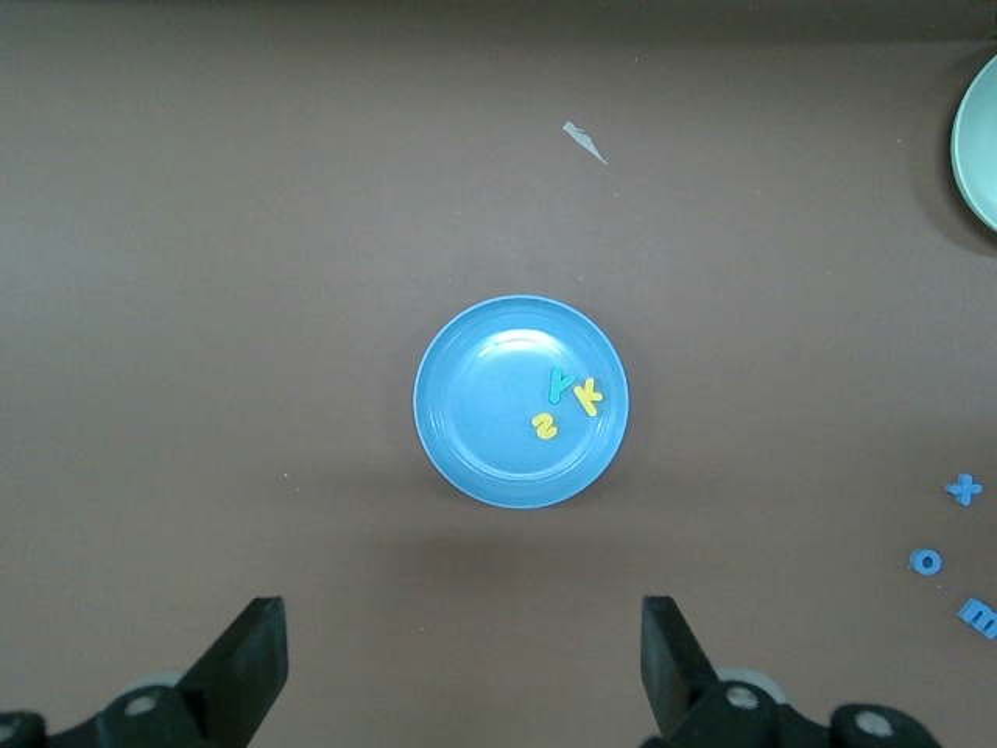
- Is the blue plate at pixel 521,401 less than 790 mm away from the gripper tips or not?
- yep
